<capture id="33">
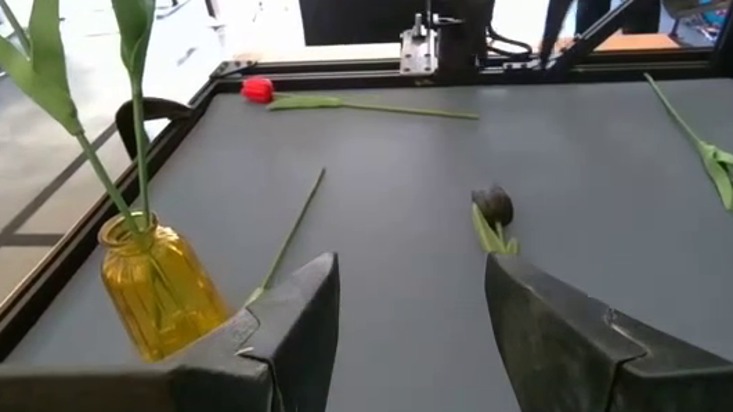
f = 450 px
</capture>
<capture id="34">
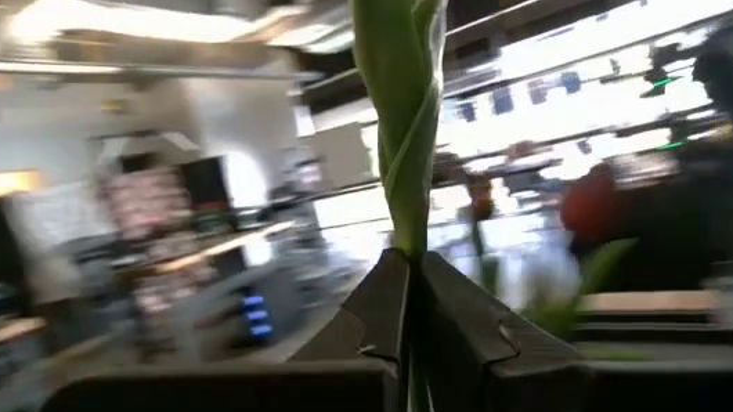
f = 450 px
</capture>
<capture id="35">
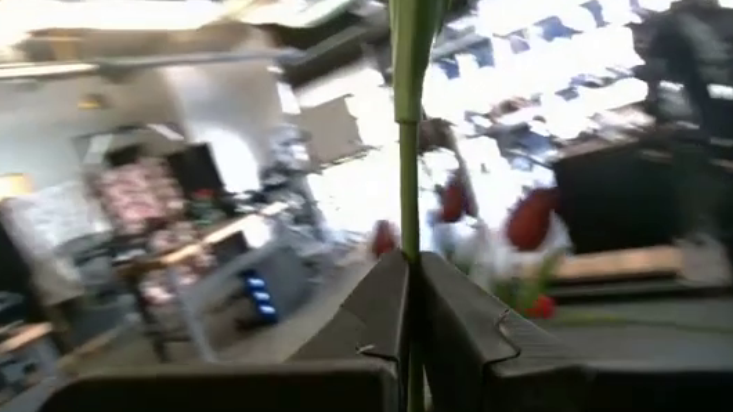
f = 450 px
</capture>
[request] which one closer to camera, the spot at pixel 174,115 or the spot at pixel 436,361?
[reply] The spot at pixel 436,361
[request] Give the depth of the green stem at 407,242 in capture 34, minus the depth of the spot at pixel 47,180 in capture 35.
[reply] -142.0 inches
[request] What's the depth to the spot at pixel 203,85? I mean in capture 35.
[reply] 169.6 inches
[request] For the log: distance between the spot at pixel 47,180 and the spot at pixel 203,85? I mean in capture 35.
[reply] 61.5 inches
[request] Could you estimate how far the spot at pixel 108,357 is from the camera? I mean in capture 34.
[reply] 132.3 inches
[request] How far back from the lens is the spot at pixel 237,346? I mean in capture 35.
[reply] 127.2 inches
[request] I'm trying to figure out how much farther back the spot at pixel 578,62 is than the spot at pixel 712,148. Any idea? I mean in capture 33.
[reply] 6.1 inches
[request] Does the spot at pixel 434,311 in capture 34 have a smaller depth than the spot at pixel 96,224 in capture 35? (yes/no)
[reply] Yes
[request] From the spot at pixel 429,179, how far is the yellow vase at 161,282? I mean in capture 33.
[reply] 11.1 inches
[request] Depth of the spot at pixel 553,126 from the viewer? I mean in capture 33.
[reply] 21.0 inches
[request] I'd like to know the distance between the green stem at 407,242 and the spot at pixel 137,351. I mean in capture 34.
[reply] 151.6 inches
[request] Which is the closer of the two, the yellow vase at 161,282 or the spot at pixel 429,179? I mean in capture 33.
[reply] The yellow vase at 161,282
